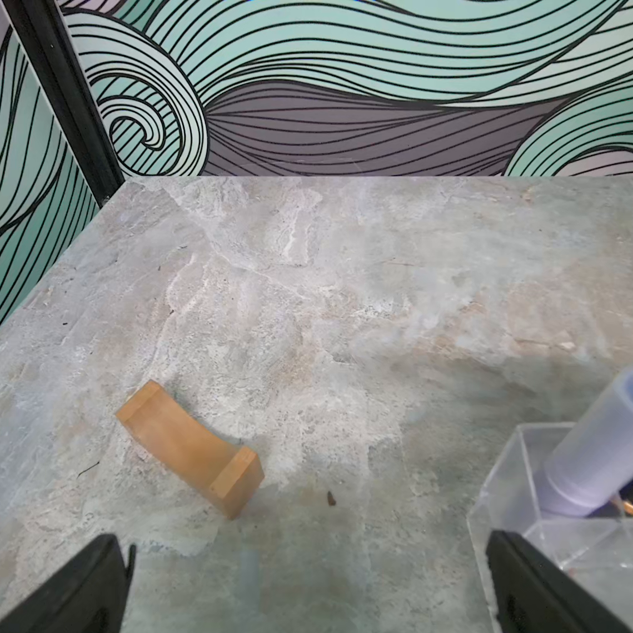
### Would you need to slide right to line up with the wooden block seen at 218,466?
No.

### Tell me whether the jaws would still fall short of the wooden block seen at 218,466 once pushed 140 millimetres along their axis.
No.

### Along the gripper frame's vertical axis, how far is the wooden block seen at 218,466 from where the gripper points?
Down 44 millimetres.

